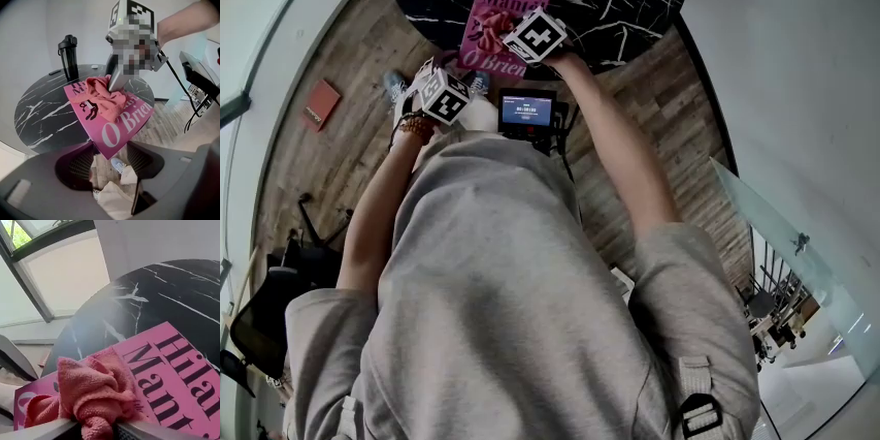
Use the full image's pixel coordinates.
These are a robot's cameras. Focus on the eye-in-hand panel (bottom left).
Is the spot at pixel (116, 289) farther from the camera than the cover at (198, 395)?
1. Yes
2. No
1. Yes
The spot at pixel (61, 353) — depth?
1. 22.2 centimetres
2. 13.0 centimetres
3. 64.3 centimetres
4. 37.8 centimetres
1. 22.2 centimetres
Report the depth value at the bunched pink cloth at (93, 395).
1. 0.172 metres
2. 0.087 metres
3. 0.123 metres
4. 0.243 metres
2. 0.087 metres
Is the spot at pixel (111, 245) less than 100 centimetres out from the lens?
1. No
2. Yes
2. Yes
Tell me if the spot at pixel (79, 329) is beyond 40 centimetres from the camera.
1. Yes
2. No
2. No
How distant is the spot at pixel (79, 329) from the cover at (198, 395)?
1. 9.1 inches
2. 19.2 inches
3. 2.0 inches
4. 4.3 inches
1. 9.1 inches
